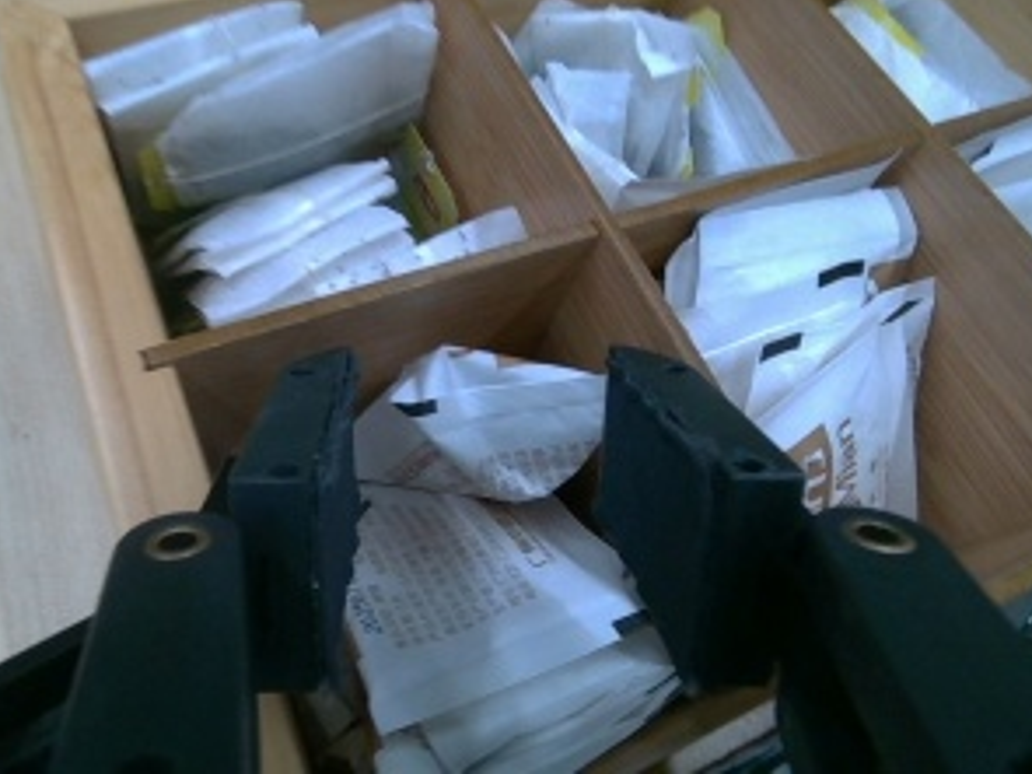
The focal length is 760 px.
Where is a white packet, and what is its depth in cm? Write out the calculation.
Pixel: (299, 113)
Edges: (170, 177), (434, 48)
Apparent span = sqrt((434 - 170)^2 + (177 - 48)^2) = 294 px
Actual span ≈ 5.6 cm
Distance from the camera = focal length * actual span / apparent span = 760 * 5.6 / 294 = 14.5 cm
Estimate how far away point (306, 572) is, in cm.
6.9
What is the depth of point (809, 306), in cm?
13.1
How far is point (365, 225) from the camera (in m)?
0.141
